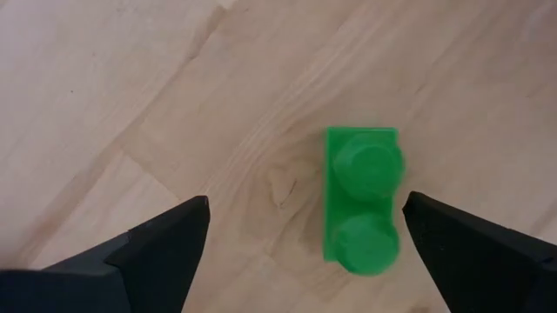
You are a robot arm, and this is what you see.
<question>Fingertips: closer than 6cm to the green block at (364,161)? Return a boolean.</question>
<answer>True</answer>
